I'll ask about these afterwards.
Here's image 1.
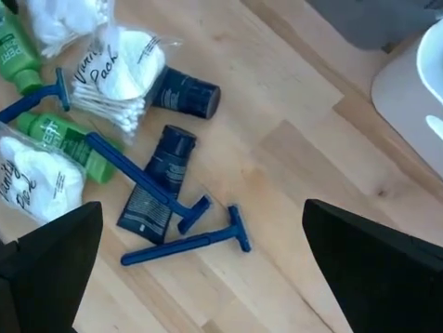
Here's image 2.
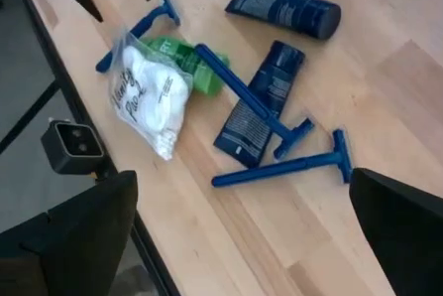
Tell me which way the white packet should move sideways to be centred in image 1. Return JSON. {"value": "right"}
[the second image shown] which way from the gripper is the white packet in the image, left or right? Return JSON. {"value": "left"}
